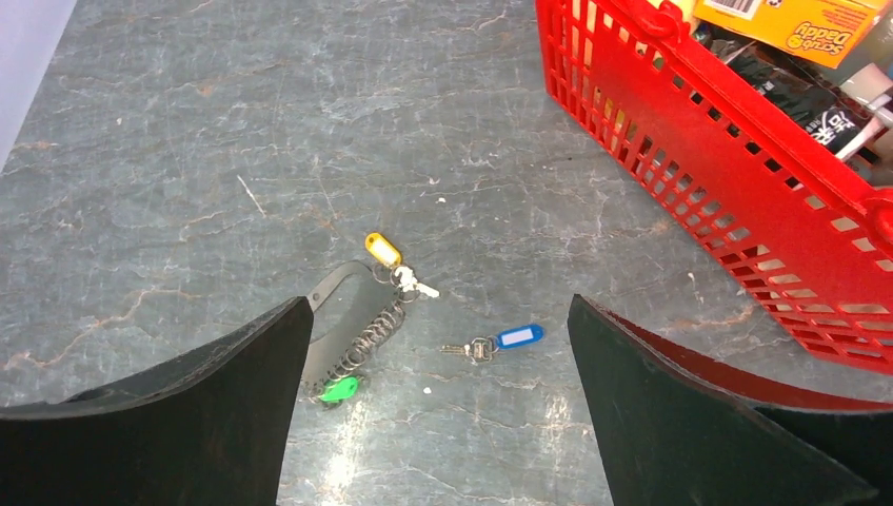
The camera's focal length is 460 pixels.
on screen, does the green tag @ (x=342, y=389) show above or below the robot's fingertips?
below

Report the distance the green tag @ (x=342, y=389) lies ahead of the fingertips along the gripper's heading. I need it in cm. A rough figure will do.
10

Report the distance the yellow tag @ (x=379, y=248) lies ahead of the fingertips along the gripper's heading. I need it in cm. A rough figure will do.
24

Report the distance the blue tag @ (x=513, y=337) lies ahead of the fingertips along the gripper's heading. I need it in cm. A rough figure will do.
14

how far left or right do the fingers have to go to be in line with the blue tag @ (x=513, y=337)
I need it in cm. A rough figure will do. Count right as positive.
+7

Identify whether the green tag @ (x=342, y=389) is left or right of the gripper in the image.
left

